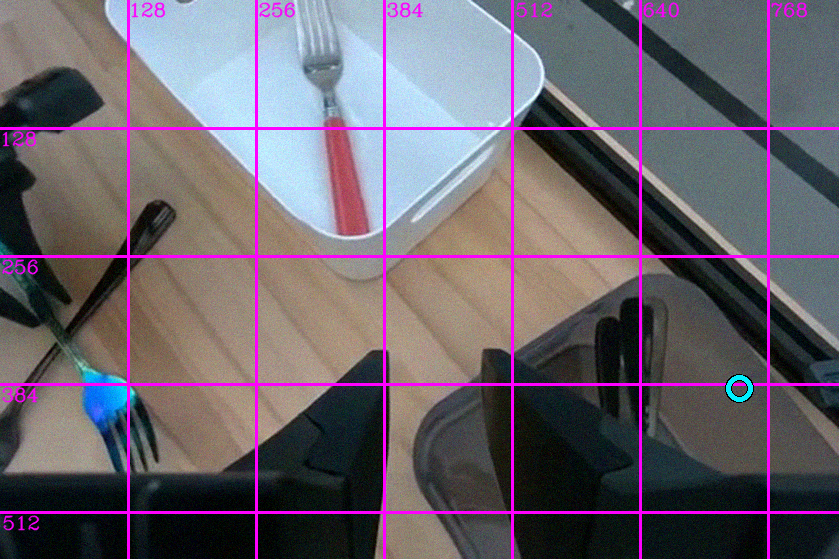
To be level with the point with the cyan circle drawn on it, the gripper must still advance 0.137 m.
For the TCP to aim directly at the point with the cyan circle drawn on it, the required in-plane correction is 0.176 m to the right and 0.093 m down.
